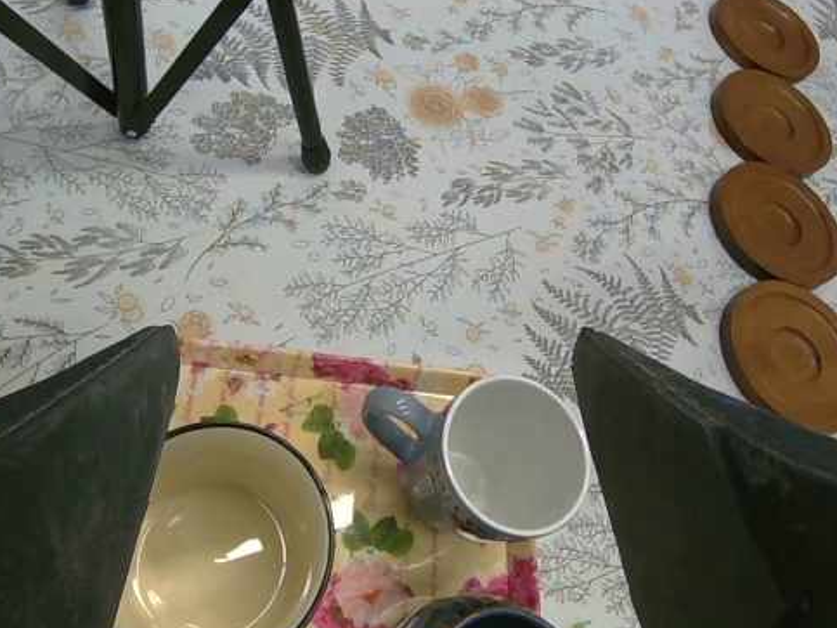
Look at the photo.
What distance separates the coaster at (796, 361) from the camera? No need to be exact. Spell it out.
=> Four hundred sixty-three millimetres
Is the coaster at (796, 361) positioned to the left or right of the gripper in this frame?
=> Right
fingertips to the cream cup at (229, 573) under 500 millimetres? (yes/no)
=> Yes
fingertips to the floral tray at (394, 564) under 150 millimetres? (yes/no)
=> No
